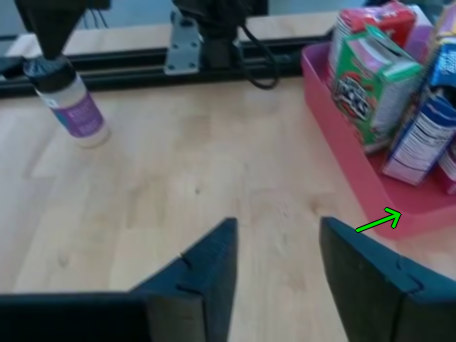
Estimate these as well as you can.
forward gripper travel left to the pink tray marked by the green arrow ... 0.130 meters
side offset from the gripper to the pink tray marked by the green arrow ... right by 0.113 meters
